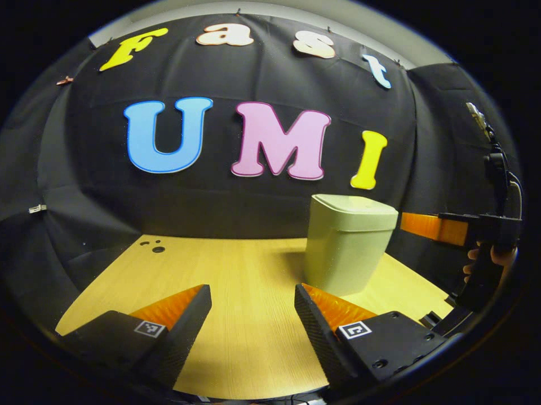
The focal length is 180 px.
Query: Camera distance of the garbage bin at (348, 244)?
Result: about 13.4 inches
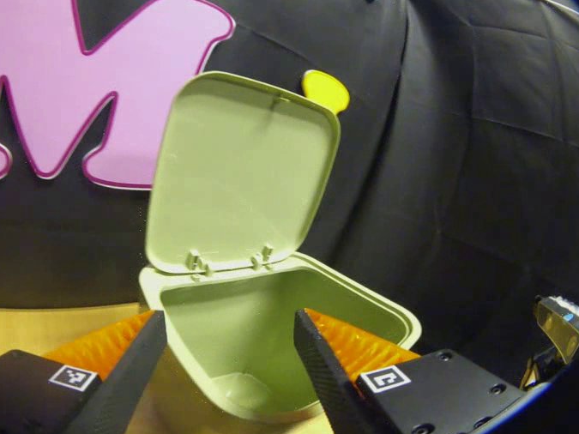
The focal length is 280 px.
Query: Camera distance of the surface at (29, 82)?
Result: about 6.0 inches
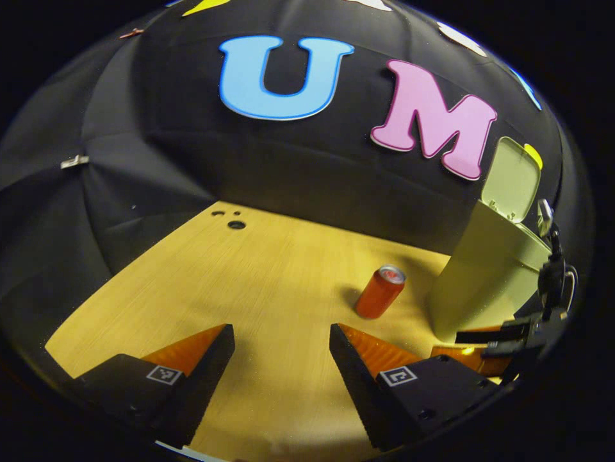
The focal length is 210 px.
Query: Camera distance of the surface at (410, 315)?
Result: about 14.8 inches
